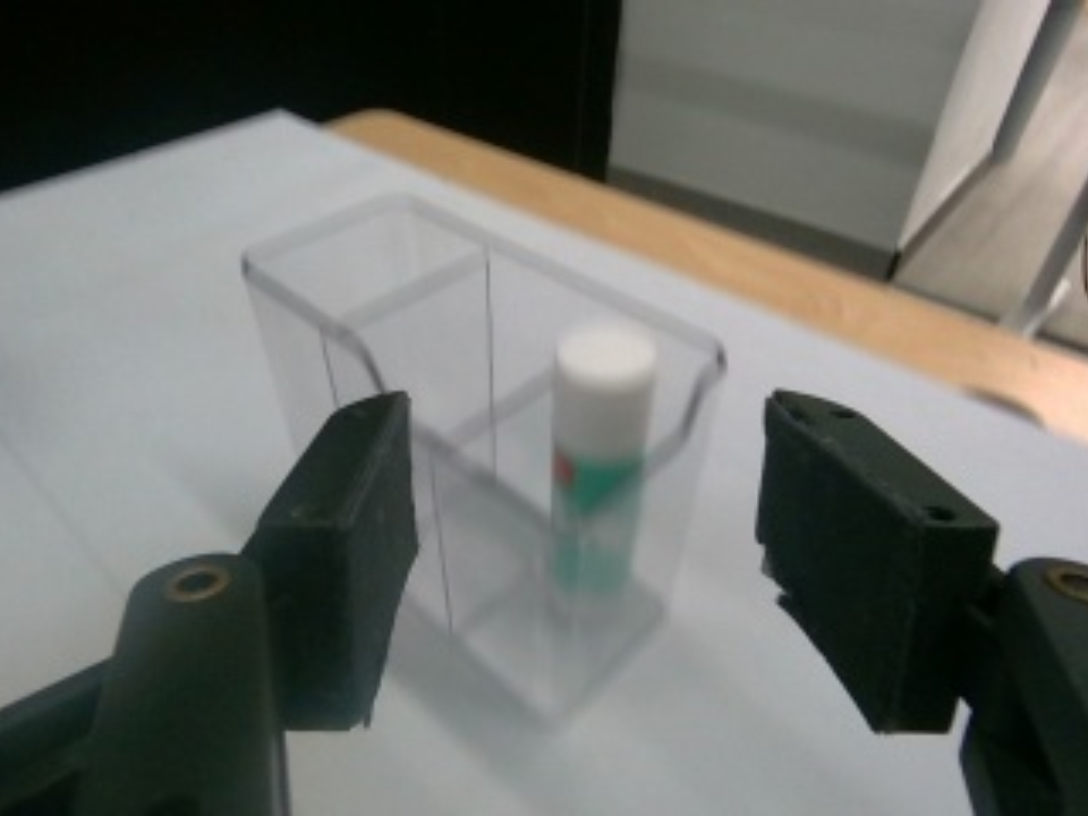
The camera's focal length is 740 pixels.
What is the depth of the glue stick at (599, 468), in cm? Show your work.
Physical size ≈ 6.7 cm
Endpoints: (593, 594), (607, 325)
Apparent size = sqrt((607 - 593)^2 + (594 - 325)^2) = 269 px
Distance = focal length * physical size / apparent size = 740 * 6.7 / 269 = 18.4 cm
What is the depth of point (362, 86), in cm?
124.2
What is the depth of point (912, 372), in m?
0.334
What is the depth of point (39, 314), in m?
0.379
